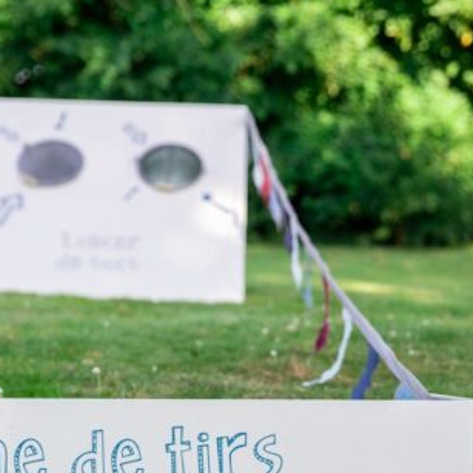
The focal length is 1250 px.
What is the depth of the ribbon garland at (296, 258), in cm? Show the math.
Opposite edges: (291, 230), (301, 288)
Real span: about 32.0 cm
Span in the image = sqrt((301 - 291)^2 + (288 - 230)^2) = 59 px
Depth = focal length * real span / span in the image = 1250 * 32.0 / 59 = 678.0 cm
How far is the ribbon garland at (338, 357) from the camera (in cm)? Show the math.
Opposite edges: (347, 310), (305, 387)
Real span: about 31.1 cm
Span in the image = sqrt((347 - 305)^2 + (387 - 310)^2) = 88 px
Depth = focal length * real span / span in the image = 1250 * 31.1 / 88 = 441.8 cm
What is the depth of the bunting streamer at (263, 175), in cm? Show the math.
Opposite edges: (256, 154), (267, 203)
Real span: about 32.7 cm
Span in the image = sqrt((267 - 256)^2 + (203 - 154)^2) = 50 px
Depth = focal length * real span / span in the image = 1250 * 32.7 / 50 = 817.5 cm
